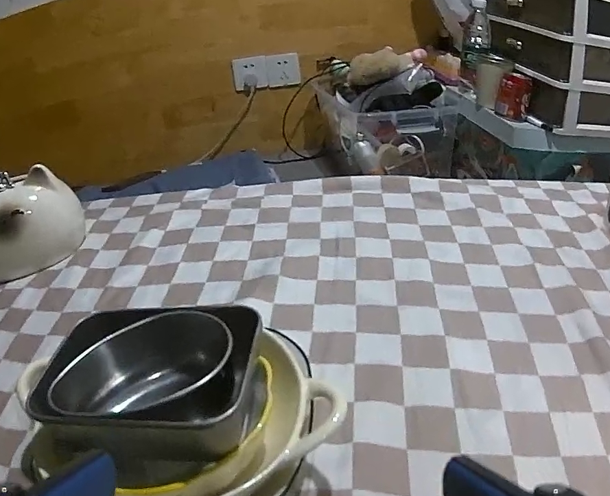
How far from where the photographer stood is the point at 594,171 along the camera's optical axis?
930mm

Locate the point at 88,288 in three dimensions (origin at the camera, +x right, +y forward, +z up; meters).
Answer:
(-0.238, 0.529, -0.039)

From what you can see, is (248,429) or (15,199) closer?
(248,429)

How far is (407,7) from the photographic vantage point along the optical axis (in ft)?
4.10

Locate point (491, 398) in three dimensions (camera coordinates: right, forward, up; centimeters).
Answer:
(14.3, 35.6, -10.9)

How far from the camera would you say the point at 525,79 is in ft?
2.90

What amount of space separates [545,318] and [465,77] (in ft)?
2.59

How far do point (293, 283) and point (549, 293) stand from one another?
0.841ft

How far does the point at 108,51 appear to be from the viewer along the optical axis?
1.19 metres

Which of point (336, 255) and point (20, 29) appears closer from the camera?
point (336, 255)

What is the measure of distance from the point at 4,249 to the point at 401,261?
461mm

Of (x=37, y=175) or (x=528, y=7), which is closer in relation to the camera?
(x=37, y=175)

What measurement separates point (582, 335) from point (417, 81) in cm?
83.1

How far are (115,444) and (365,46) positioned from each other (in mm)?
1257

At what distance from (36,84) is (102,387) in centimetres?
119.2

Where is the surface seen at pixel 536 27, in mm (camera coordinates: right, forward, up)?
(441, 850, 443)

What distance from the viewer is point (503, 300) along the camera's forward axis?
1.507 ft

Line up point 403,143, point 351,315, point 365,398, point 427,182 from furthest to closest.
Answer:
point 403,143 > point 427,182 > point 351,315 > point 365,398

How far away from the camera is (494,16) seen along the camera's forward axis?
0.96 metres

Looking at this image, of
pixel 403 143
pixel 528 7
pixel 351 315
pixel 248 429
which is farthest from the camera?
pixel 403 143

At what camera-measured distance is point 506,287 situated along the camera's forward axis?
475 mm

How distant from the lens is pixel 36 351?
0.44 m

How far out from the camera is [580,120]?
86.3 centimetres
